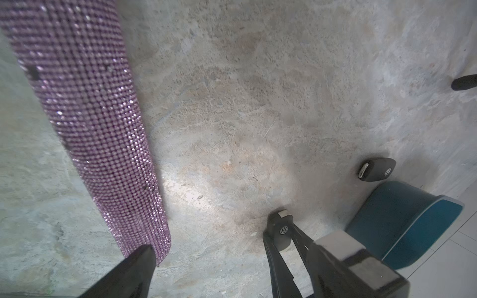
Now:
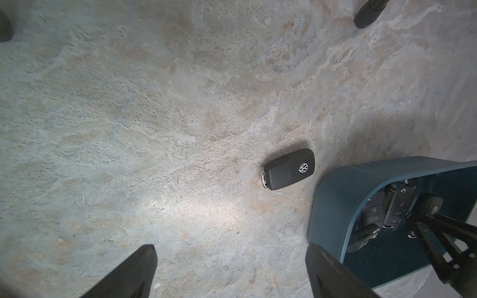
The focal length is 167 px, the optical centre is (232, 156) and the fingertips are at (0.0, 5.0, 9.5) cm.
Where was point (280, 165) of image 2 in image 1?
[380, 164]
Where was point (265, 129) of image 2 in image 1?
[380, 133]
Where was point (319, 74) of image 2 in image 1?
[421, 108]
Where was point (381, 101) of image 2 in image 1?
[428, 144]
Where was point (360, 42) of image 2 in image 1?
[445, 98]
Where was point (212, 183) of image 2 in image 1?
[335, 160]
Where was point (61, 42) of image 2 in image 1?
out of view
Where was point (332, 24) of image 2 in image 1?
[444, 78]
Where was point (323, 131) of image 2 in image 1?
[399, 150]
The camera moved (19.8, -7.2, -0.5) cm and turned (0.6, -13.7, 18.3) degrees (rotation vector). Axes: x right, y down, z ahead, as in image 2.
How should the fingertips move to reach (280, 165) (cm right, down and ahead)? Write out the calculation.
In image 1: (380, 164)
Lens distortion: small
Corrected for the turn = (380, 164) rotated by (-0.6, 13.7, -18.3) degrees = (465, 99)
Parallax in x = 465 - 280 = 185 px
Pixels from centre = 465 - 232 = 233 px
Depth = (focal length × move right - pixels from centre × move ahead) / parallax = (167 × 19.8 - 233 × (-0.5)) / 185 = (3306.6 - (-116.5)) / 185 = 3423.1 / 185 = 18.5 cm
Right of the camera = (x - centre x) × depth / focal length = (280 - 232) × 18.5 / 167 = 5.3 cm
Down from the camera = (y - centre y) × depth / focal length = (165 - 156) × 18.5 / 167 = 1.0 cm
Offset = (right, down, depth) - fingertips = (5.3, 1.0, 18.5) - (0.0, 5.0, 9.5) = (5.3, -4.0, 9.0) cm
If I closed now, would that point be between the fingertips? no
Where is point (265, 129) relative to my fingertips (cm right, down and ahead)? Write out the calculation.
In image 1: (380, 133)
Lens distortion: small
Corrected for the turn = (380, 133) rotated by (-0.6, 13.7, -18.3) degrees = (450, 62)
Parallax in x = 450 - 265 = 185 px
Pixels from centre = 450 - 232 = 218 px
Depth = (focal length × move right - pixels from centre × move ahead) / parallax = (167 × 19.8 - 218 × (-0.5)) / 185 = (3306.6 - (-109)) / 185 = 3415.6 / 185 = 18.5 cm
Right of the camera ≈ 3.8 cm
Down from the camera ≈ -2.7 cm
Offset = (right, down, depth) - fingertips = (3.8, -2.7, 18.5) - (0.0, 5.0, 9.5) = (3.8, -7.7, 9.0) cm
If I closed now, would that point be between the fingertips? no
